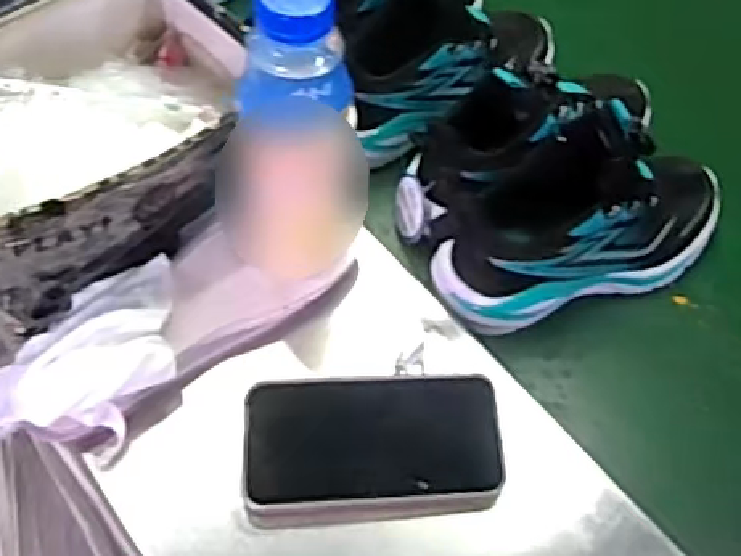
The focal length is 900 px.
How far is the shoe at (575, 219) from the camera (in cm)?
62.6
